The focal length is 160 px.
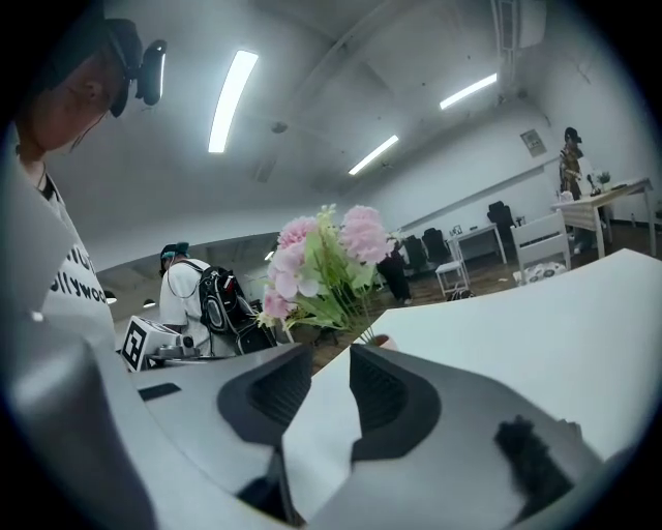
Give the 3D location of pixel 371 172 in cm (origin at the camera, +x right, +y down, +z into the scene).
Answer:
(110.9, -253.1, 388.6)

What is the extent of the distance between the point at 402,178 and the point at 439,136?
1.41 meters

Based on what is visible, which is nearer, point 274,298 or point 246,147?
point 274,298

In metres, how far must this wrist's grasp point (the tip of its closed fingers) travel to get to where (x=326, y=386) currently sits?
0.28

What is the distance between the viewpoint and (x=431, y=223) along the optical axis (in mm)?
3459

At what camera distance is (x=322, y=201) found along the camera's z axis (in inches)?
155.31

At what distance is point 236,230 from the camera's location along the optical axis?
257.2cm

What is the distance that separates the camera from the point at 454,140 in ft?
8.02

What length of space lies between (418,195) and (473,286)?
101.31 inches

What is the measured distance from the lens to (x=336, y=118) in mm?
2127

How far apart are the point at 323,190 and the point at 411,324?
4.26 metres

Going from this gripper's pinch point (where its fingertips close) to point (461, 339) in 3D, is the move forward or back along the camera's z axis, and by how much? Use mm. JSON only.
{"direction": "forward", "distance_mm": 157}

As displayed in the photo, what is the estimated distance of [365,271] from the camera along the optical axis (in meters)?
0.14

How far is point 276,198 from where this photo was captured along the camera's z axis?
10.379 ft

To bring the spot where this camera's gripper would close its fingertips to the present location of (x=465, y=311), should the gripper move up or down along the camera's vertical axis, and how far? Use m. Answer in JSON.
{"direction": "down", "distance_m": 0.082}

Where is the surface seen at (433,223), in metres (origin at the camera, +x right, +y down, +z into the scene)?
(2.550, -1.018, 3.428)

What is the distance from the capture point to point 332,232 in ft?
0.42

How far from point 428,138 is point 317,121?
2.78 metres

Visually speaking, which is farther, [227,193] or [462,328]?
[227,193]

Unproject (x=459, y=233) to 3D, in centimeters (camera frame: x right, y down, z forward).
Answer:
(304.0, -72.3, 306.6)

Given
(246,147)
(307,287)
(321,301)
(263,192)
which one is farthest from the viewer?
(263,192)

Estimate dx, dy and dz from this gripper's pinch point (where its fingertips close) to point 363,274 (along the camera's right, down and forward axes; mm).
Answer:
(37, -43, 37)

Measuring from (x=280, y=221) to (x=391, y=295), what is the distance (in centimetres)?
294.6

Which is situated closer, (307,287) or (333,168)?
(307,287)

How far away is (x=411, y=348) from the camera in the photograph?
32.1 cm

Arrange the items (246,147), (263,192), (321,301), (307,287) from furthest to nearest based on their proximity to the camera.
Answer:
1. (263,192)
2. (246,147)
3. (321,301)
4. (307,287)

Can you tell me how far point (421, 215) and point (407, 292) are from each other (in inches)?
84.18
